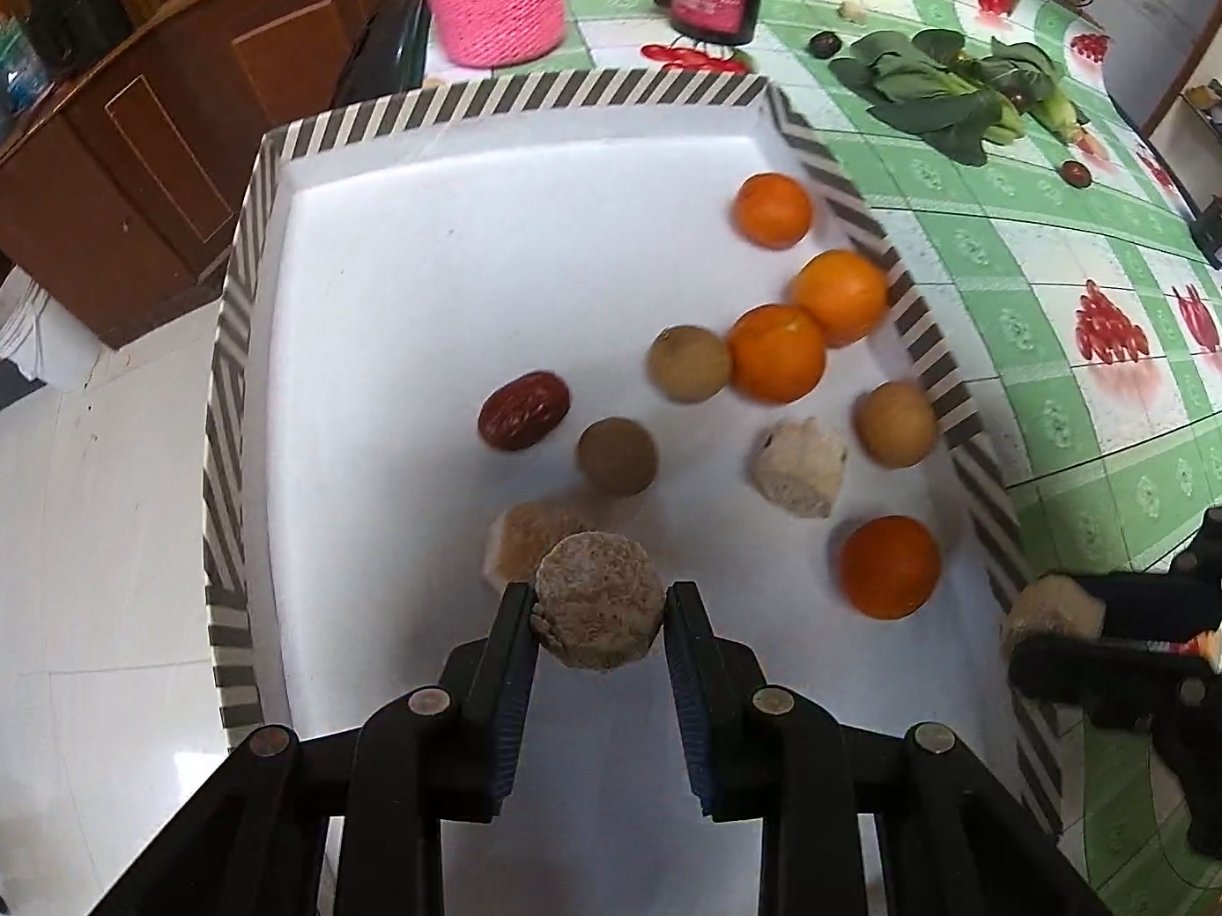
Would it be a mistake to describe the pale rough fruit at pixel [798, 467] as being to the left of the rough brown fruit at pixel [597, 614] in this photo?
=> yes
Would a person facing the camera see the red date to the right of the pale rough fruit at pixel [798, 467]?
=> yes
